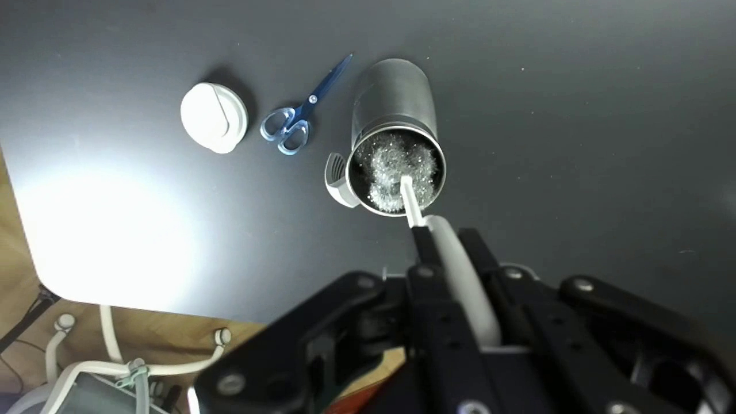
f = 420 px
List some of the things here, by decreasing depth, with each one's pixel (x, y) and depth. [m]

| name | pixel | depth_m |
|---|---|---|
| white metal stand | [54, 393] | 1.409 |
| blue scissors | [289, 126] | 0.574 |
| white plastic lid | [214, 116] | 0.559 |

